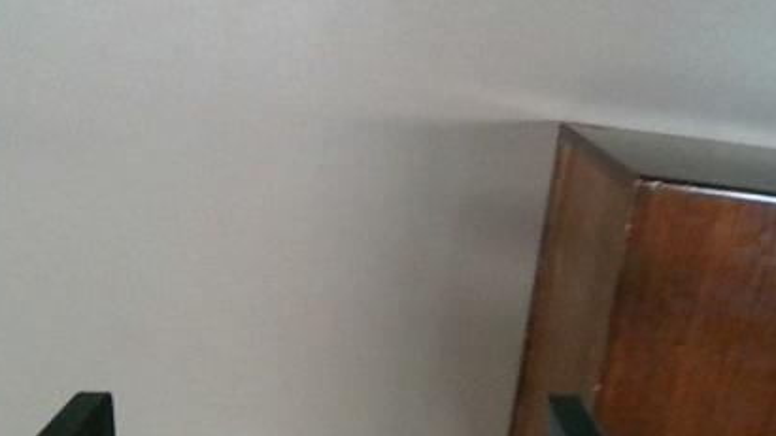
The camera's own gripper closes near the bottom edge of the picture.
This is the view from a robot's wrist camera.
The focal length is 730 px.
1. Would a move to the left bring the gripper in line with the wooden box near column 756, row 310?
no
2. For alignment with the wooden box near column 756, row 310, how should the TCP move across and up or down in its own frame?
To line the gripper up with the wooden box near column 756, row 310 in its own frame, it should move 0.203 m right and 0.033 m down.
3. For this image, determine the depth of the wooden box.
Relative to the camera, the wooden box sits at a depth of 0.367 m.
